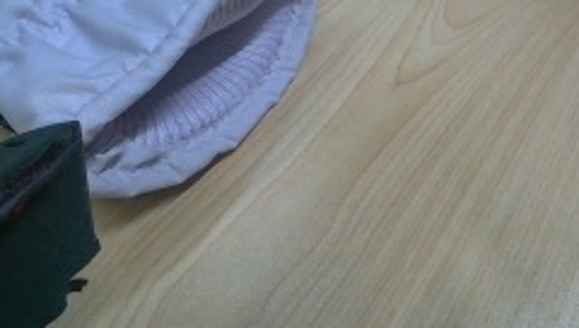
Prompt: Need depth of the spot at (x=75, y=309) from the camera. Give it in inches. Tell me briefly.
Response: The spot at (x=75, y=309) sits about 5 inches away.

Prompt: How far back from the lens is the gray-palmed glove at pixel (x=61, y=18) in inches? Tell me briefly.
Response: It's about 6 inches away.

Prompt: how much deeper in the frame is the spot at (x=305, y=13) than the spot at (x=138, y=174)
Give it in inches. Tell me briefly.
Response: Close to 2 inches.

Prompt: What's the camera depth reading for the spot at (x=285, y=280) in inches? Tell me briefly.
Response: Approximately 5 inches.

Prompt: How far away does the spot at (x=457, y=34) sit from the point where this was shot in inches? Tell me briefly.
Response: The depth is 8 inches.

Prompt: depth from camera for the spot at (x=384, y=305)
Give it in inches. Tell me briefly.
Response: Looks like 5 inches.

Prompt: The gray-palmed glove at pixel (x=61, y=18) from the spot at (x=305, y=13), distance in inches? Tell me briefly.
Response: Estimated: 3 inches.

